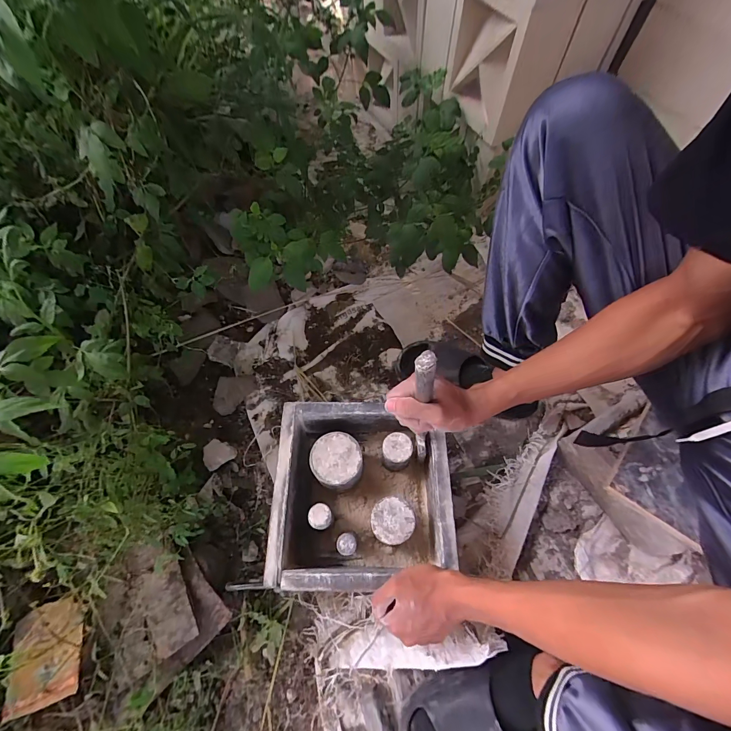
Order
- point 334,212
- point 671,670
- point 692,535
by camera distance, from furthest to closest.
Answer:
1. point 334,212
2. point 692,535
3. point 671,670

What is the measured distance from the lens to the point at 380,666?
46.4 cm

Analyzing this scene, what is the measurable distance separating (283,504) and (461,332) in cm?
49.4

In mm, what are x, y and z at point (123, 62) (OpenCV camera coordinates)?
(-355, -443, 507)

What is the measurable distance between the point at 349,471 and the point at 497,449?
0.986 ft

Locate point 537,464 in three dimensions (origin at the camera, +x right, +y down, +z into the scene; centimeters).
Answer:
(29.8, 17.1, 59.9)

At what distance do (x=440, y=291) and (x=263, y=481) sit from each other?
0.54m

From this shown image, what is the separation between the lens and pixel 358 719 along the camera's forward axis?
46.4 cm

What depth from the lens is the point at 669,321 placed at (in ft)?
1.10

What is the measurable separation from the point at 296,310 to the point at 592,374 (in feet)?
1.80

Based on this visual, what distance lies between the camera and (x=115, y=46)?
1.562 feet

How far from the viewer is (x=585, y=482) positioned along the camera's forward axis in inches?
23.52

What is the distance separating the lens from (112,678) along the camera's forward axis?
17.97 inches

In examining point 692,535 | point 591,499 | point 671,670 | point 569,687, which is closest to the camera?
point 671,670

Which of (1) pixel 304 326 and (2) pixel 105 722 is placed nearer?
(2) pixel 105 722

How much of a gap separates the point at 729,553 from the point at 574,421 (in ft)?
1.18

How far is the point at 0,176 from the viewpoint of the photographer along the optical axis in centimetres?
48.8

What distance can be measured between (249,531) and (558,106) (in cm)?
68.5

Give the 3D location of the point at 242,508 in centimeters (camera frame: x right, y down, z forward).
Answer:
(-21.0, 24.4, 59.0)

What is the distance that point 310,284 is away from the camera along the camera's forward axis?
2.504ft

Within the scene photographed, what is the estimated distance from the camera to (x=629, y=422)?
57.9 cm

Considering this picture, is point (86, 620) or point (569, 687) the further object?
point (86, 620)

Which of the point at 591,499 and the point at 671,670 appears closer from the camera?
the point at 671,670
